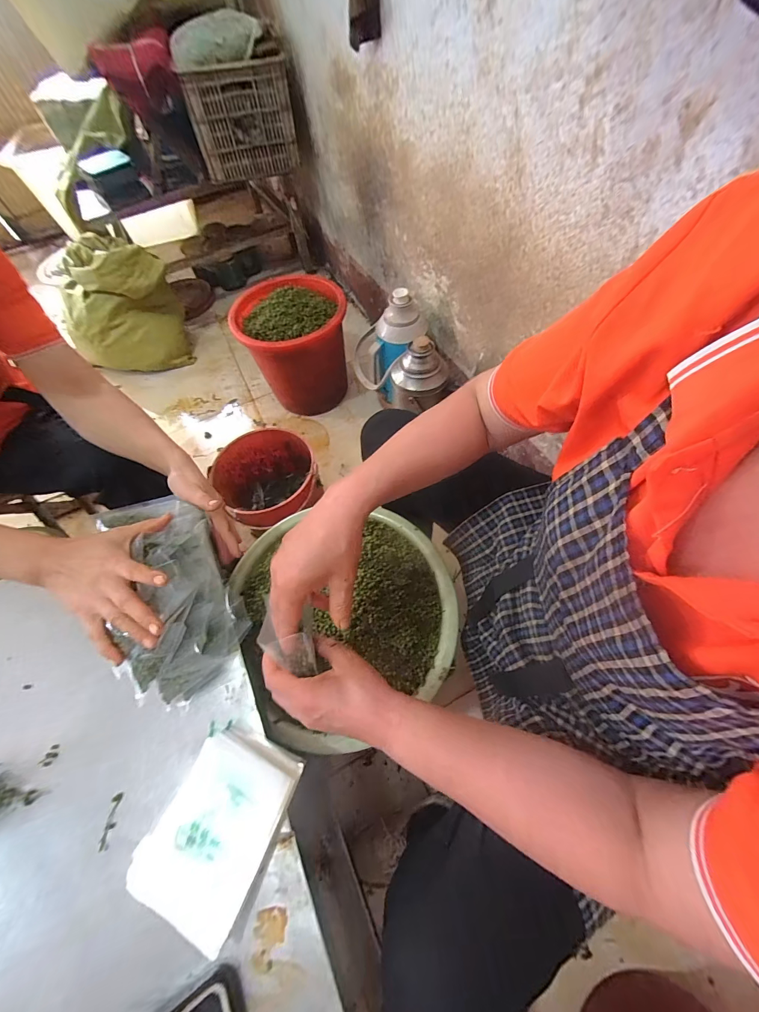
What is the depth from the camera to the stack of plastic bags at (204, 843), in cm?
36.8
